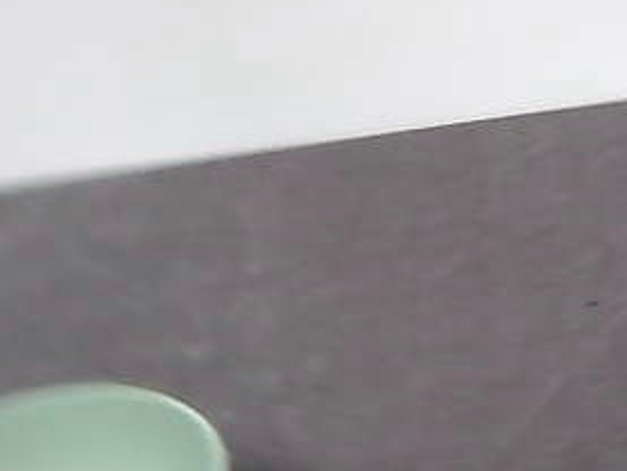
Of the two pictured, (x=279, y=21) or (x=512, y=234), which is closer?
(x=512, y=234)

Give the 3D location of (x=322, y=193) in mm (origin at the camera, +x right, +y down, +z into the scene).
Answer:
(6, -26, 638)

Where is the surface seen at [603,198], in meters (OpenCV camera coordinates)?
(0.162, -0.021, 0.560)

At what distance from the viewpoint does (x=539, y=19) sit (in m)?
0.690

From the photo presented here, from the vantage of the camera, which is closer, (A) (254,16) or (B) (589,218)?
(B) (589,218)

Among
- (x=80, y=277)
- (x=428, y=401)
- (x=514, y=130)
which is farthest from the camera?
(x=514, y=130)

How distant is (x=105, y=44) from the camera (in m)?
0.722

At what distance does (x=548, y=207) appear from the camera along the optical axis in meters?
0.560

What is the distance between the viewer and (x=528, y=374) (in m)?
0.412

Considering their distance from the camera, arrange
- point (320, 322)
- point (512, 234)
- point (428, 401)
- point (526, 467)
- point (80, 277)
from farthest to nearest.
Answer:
point (80, 277) > point (512, 234) > point (320, 322) > point (428, 401) > point (526, 467)

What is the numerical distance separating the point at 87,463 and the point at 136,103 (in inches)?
16.08

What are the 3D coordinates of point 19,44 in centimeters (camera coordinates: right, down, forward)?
(-19.6, -12.8, 72.7)

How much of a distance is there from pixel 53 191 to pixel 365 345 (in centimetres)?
33.5

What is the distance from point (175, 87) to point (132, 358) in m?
0.293

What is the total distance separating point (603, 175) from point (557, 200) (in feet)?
0.136

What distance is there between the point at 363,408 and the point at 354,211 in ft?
0.683

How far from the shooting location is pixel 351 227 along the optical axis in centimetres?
58.2

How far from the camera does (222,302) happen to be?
20.54 inches

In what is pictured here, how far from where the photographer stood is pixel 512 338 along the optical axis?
0.440m

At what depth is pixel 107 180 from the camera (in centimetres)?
72.5

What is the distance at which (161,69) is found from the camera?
0.727m

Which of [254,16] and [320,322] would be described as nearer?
[320,322]

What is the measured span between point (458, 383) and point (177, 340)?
5.79 inches
